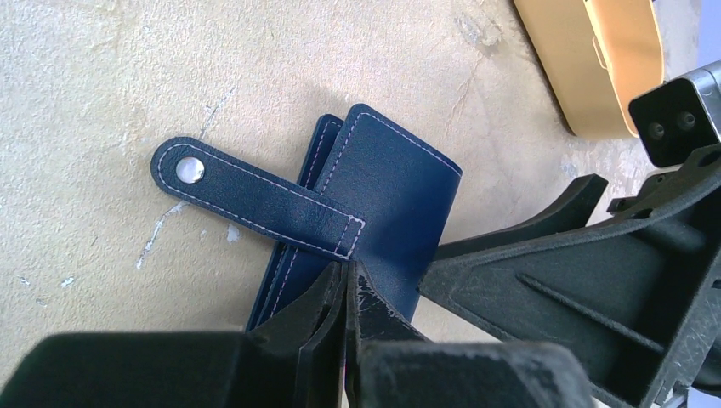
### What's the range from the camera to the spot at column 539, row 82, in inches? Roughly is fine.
11 inches

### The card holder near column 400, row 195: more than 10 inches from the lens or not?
no

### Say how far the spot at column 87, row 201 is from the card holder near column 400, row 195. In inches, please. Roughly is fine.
4 inches

